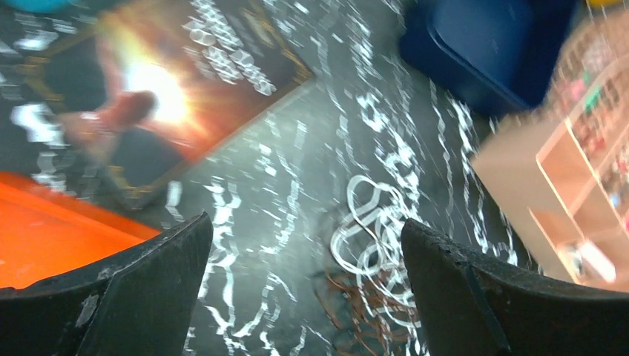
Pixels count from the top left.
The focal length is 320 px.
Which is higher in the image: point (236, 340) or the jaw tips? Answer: the jaw tips
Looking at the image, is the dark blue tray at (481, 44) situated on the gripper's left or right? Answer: right
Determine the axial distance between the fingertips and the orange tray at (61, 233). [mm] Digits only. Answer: 53
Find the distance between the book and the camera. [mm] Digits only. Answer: 276
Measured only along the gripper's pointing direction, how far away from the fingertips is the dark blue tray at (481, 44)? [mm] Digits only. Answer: 324
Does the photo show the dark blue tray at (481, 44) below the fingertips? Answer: no
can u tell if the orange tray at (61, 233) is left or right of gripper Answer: left
